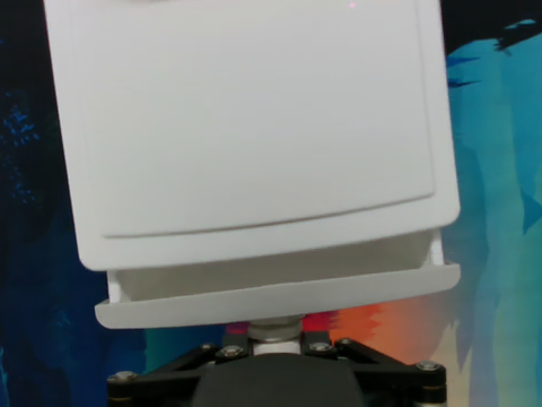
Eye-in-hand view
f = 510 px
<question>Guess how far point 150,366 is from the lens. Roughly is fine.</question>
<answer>about 0.43 metres</answer>
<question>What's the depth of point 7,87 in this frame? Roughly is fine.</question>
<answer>about 0.42 metres</answer>
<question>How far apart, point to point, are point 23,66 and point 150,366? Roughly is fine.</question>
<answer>about 0.27 metres</answer>
